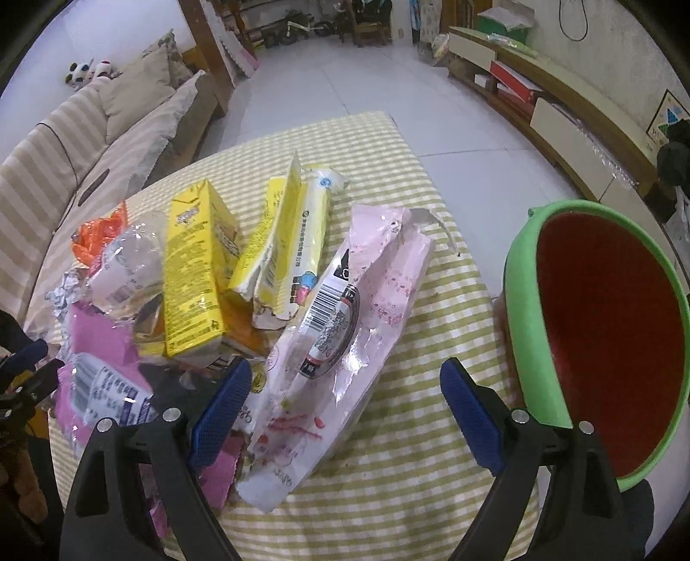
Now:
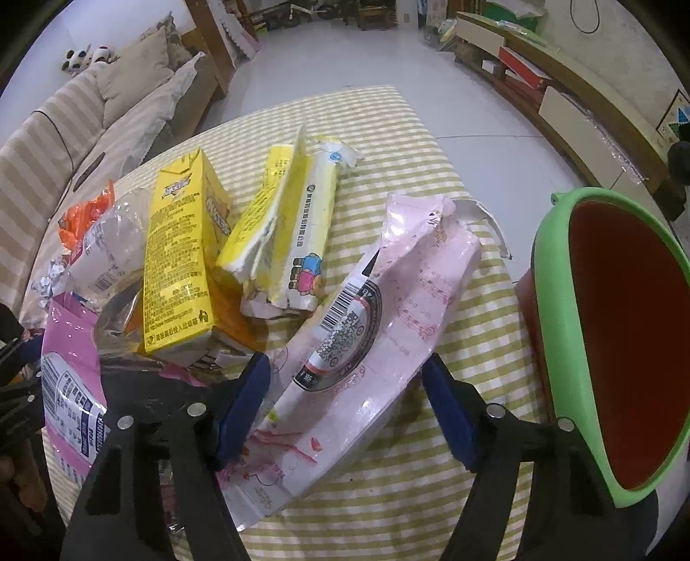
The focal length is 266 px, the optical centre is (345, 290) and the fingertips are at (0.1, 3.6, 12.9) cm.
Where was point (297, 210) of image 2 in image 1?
[294, 234]
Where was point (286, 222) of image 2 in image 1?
[286, 246]
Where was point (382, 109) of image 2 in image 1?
[373, 136]
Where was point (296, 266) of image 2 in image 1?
[295, 283]
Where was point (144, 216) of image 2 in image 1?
[160, 236]
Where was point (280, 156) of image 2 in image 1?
[277, 187]
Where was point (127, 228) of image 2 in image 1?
[145, 246]
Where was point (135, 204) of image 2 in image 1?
[152, 225]
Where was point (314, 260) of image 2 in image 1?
[310, 277]
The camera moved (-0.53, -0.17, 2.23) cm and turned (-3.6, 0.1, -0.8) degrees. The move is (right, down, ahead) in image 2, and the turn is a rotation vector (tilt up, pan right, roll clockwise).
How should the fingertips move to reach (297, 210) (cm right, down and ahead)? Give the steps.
Same point in image 1: (294, 234)
Lens distortion: small
With the camera's turn undone = (294, 234) rotated by (3.6, -0.1, 0.8) degrees = (294, 216)
Disparity in y = 216 - 210 = 6 px, too small to triangulate
Depth by eye: about 14.4 cm
Right of the camera: about -2.7 cm
Down from the camera: about -4.5 cm
From the fingertips = (right, down, depth) - fingertips = (-2.7, -4.5, 14.4) - (0.1, 3.6, 12.9) = (-2.8, -8.1, 1.5) cm
Is that point where the fingertips would close? no
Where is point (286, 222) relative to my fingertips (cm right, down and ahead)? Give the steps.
Same point in image 1: (286, 246)
Lens distortion: small
With the camera's turn undone = (286, 246) rotated by (3.6, -0.1, 0.8) degrees = (286, 228)
Disparity in y = 228 - 222 = 6 px, too small to triangulate
Depth by eye: about 13.8 cm
Right of the camera: about -3.2 cm
Down from the camera: about -3.7 cm
From the fingertips = (right, down, depth) - fingertips = (-3.2, -3.7, 13.8) - (0.1, 3.6, 12.9) = (-3.3, -7.3, 0.9) cm
Is that point where the fingertips would close? no
